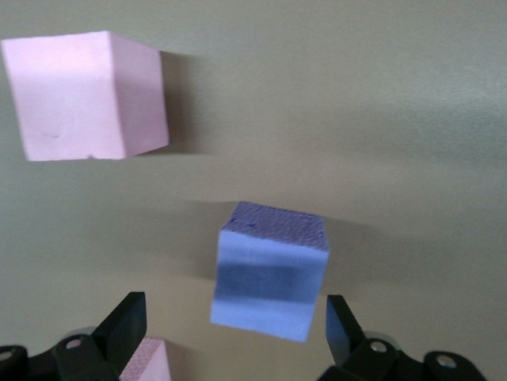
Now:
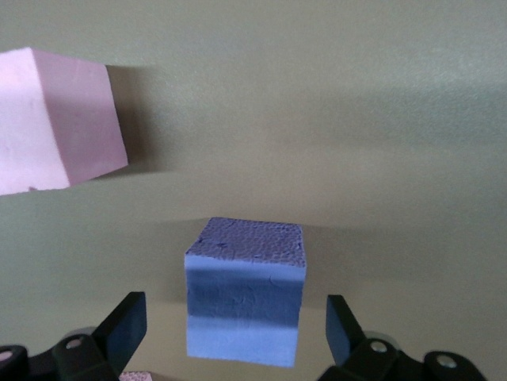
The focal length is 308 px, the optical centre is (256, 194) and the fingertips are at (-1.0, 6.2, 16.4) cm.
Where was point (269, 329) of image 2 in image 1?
[288, 305]
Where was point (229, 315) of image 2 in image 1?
[253, 289]
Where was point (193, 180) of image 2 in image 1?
[226, 165]
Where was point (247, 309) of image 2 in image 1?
[271, 285]
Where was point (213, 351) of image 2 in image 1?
[234, 320]
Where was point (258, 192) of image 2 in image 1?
[285, 182]
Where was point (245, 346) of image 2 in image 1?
[265, 319]
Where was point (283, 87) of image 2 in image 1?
[321, 88]
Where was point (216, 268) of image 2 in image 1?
[248, 245]
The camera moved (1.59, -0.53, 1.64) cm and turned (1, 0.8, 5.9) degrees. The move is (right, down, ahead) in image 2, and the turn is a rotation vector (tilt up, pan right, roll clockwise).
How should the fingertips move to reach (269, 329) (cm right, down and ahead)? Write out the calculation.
Match in image 1: (288, 305)
Lens distortion: small
With the camera's turn undone = (288, 305) rotated by (-1, -0.8, -5.9) degrees = (295, 307)
Disparity in x = 295 - 269 = 26 px
Pixels from centre = 295 - 256 = 39 px
Depth = (focal length × move right - pixels from centre × move ahead) / disparity = (308 × 1.59 - 39 × 1.64) / 26 = (489.72 - 63.96) / 26 = 425.76 / 26 = 16.4 cm
Right of the camera = (x - centre x) × depth / focal length = (269 - 256) × 16.4 / 308 = 0.7 cm
Down from the camera = (y - centre y) × depth / focal length = (329 - 194) × 16.4 / 308 = 7.2 cm
Offset = (right, down, depth) - fingertips = (0.7, 7.2, 16.4) - (-1.0, 6.2, 16.4) = (1.7, 1.0, 0.0) cm
Would closing now pinch that exact spot? maybe
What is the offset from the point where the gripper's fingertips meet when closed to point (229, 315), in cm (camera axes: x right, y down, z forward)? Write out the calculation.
Match in image 1: (253, 289)
Lens distortion: small
With the camera's turn undone = (253, 289) rotated by (-1, -0.8, -5.9) degrees = (259, 295)
Disparity in x = 259 - 229 = 30 px
Pixels from centre = 259 - 256 = 3 px
Depth = (focal length × move right - pixels from centre × move ahead) / disparity = (308 × 1.59 - 3 × 1.64) / 30 = (489.72 - 4.92) / 30 = 484.8 / 30 = 16.2 cm
Right of the camera = (x - centre x) × depth / focal length = (229 - 256) × 16.2 / 308 = -1.4 cm
Down from the camera = (y - centre y) × depth / focal length = (315 - 194) × 16.2 / 308 = 6.4 cm
Offset = (right, down, depth) - fingertips = (-1.4, 6.4, 16.2) - (-1.0, 6.2, 16.4) = (-0.4, 0.2, -0.2) cm
Would closing now pinch that exact spot? yes
